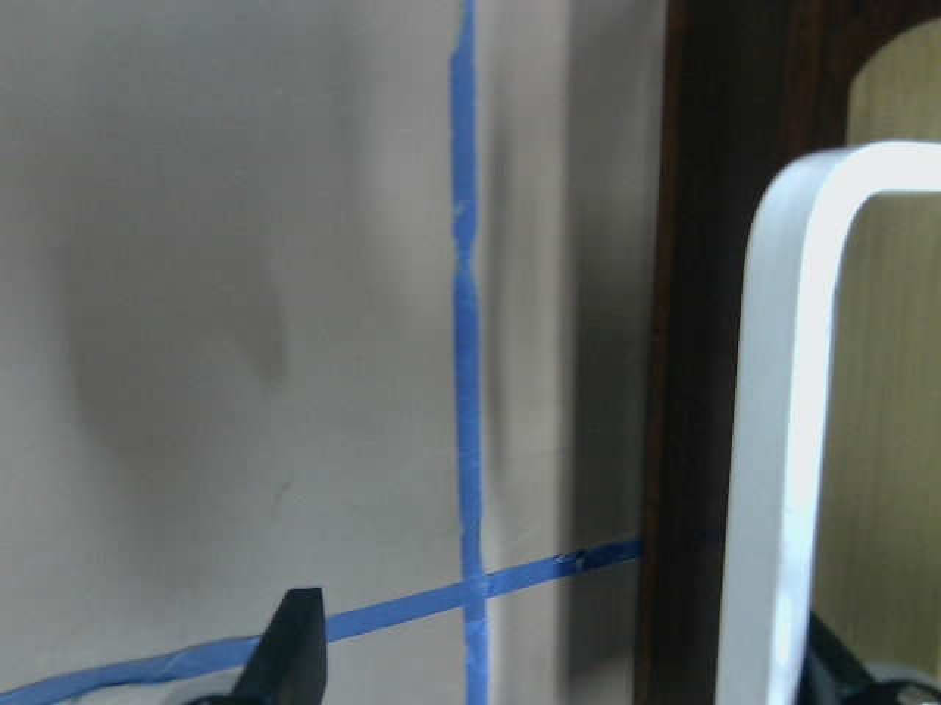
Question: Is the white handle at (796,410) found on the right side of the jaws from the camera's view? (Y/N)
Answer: Y

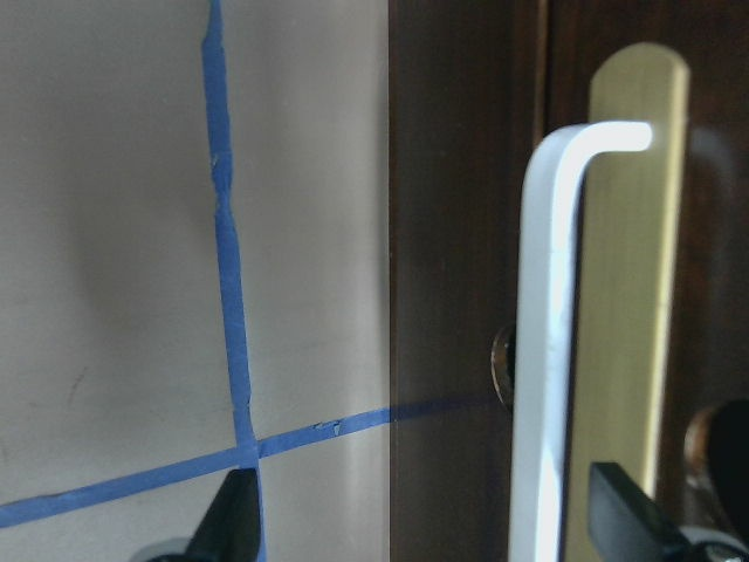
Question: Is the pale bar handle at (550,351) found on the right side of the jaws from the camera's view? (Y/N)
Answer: Y

